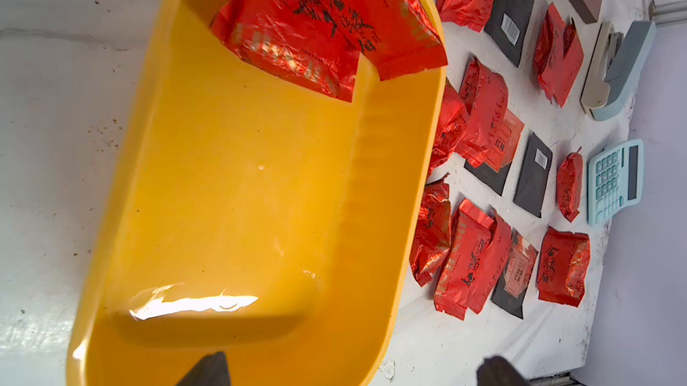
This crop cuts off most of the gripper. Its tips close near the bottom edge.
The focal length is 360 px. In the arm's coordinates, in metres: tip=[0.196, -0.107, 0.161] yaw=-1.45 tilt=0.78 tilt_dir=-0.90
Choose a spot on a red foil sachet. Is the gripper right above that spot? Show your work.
Red foil sachet: pixel (272, 24)
Going straight down, the gripper lands at: (192, 248)
Gap right in the picture ≈ 0.038 m
Gap up in the picture ≈ 0.117 m
Picture right, in the arm's axes = (cos(yaw), sin(yaw)) = (cos(-1.45), sin(-1.45)) = (0.121, -0.993)
Picture up, in the arm's axes = (-sin(yaw), cos(yaw)) = (0.993, 0.121)
Move = gap right × picture right + gap up × picture up = 0.038 × (0.121, -0.993) + 0.117 × (0.993, 0.121) = (0.121, -0.024) m
Goal = tip + move = (0.196, -0.107) + (0.121, -0.024) = (0.317, -0.131) m
Distance to move = √(0.121² + (-0.024)²) = 0.123 m
Lined up (within 0.02 m)? 0.123 ≥ 0.02, so no
